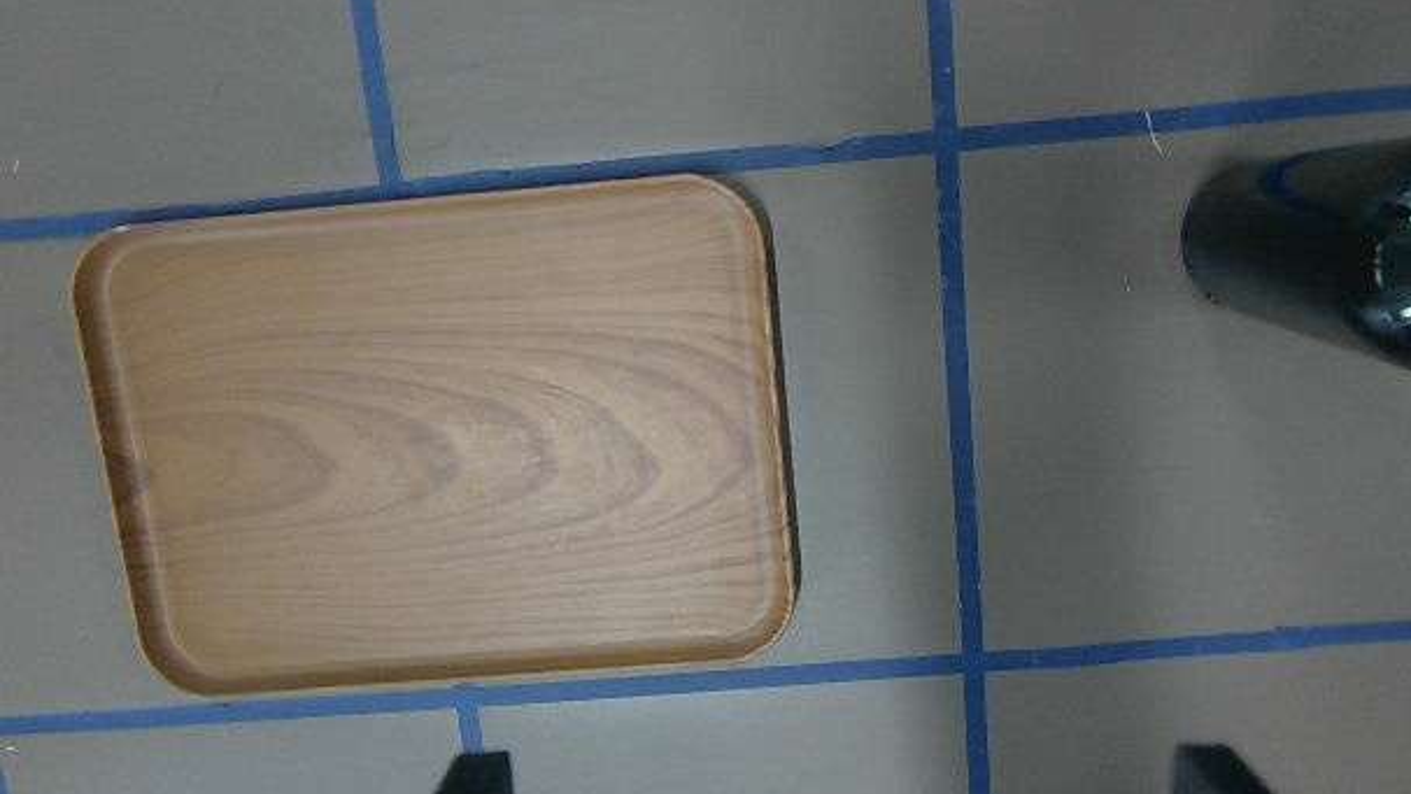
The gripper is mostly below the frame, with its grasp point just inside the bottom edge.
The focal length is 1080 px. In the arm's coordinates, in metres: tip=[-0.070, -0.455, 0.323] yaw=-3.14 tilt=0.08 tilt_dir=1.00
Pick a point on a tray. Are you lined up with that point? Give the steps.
Tray: at (431, 441)
Where the gripper would land: (811, 389)
Offset right in the image ≈ -0.173 m
Offset up in the image ≈ -0.024 m
Image right, in the arm's axes = (cos(yaw), sin(yaw)) = (cos(-3.14), sin(-3.14)) = (-1.000, -0.002)
Image up, in the arm's axes = (-sin(yaw), cos(yaw)) = (0.002, -1.000)
Move = offset right · image right + offset up · image up = -0.173 · (-1.000, -0.002) + (-0.024) · (0.002, -1.000) = (0.173, 0.024) m
New position = tip + move = (-0.070, -0.455) + (0.173, 0.024) = (0.103, -0.431) m
Distance to move = √(0.173² + 0.024²) = 0.175 m
Lined up (within 0.02 m)? 0.175 ≥ 0.02, so no
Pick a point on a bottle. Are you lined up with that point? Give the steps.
Bottle: at (1353, 245)
Where the gripper would land: (811, 389)
Offset right in the image ≈ 0.162 m
Offset up in the image ≈ 0.070 m
Image right, in the arm's axes = (cos(yaw), sin(yaw)) = (cos(-3.14), sin(-3.14)) = (-1.000, -0.002)
Image up, in the arm's axes = (-sin(yaw), cos(yaw)) = (0.002, -1.000)
Move = offset right · image right + offset up · image up = 0.162 · (-1.000, -0.002) + 0.070 · (0.002, -1.000) = (-0.162, -0.070) m
New position = tip + move = (-0.070, -0.455) + (-0.162, -0.070) = (-0.232, -0.525) m
Distance to move = √((-0.162)² + (-0.070)²) = 0.176 m
Lined up (within 0.02 m)? 0.176 ≥ 0.02, so no
